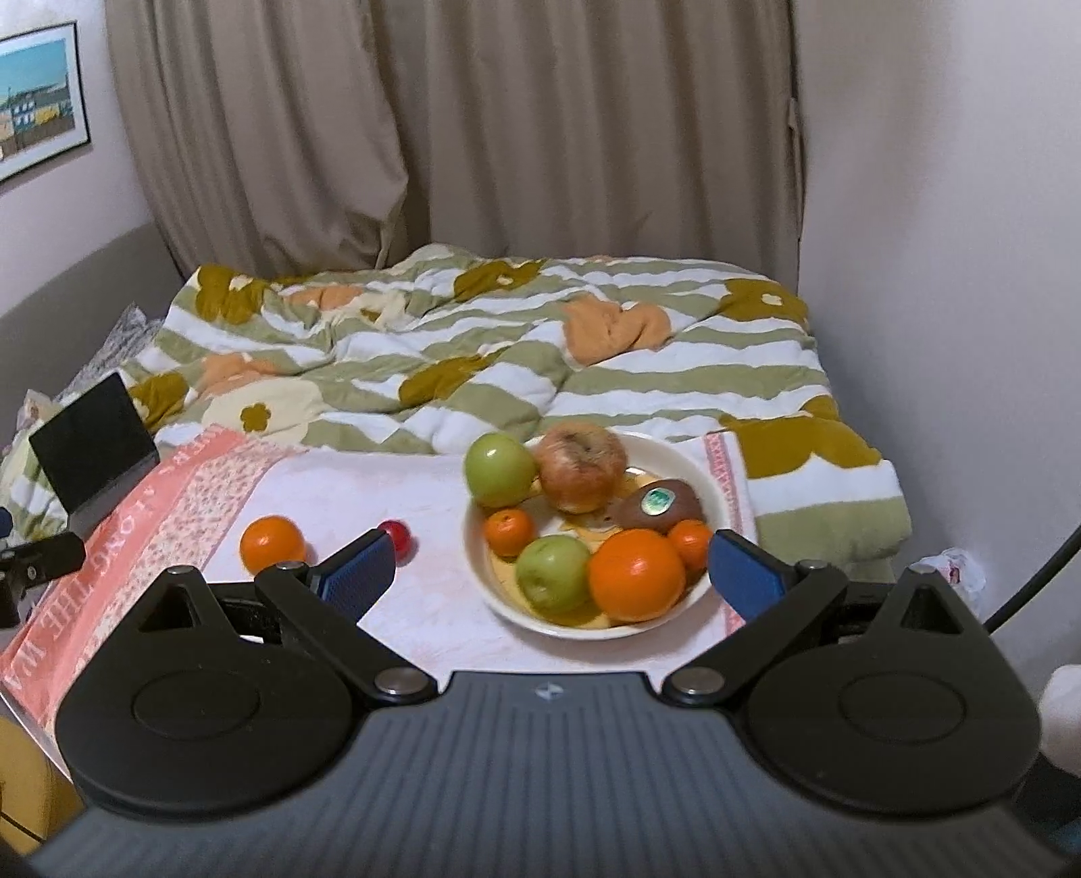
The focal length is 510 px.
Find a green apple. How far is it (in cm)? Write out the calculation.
Pixel: (500, 467)
Edge pixels: (500, 433), (500, 508)
Apparent size = 508 − 433 = 75 px
Physical size ≈ 5.5 cm
Depth = focal length × physical size ÷ apparent size = 510 × 5.5 ÷ 75 = 37.4 cm
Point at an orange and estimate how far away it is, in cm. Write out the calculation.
Pixel: (636, 571)
Edge pixels: (591, 596), (679, 555)
Apparent size = √((679 − 591)² + (596 − 555)²) = 97 px
Physical size ≈ 5.8 cm
Depth = focal length × physical size ÷ apparent size = 510 × 5.8 ÷ 97 = 30.5 cm
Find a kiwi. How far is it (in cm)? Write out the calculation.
Pixel: (662, 504)
Edge pixels: (616, 523), (695, 495)
Apparent size = √((695 − 616)² + (523 − 495)²) = 84 px
Physical size ≈ 6.1 cm
Depth = focal length × physical size ÷ apparent size = 510 × 6.1 ÷ 84 = 37.0 cm
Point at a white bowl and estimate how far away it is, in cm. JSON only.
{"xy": [655, 455], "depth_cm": 41.8}
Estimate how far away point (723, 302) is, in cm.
103.6
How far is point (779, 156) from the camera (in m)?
1.12
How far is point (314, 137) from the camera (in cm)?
118.8
